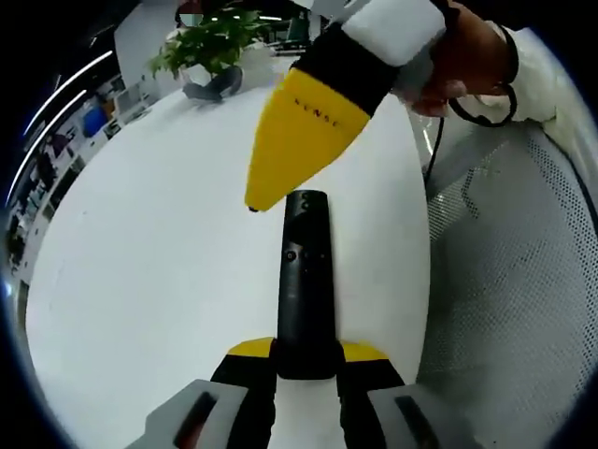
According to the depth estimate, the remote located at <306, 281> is 0.128 m from the camera.
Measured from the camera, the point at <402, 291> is 0.143 m away.
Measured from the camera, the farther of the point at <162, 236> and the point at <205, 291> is the point at <162, 236>.
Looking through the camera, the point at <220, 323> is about 0.132 m away.
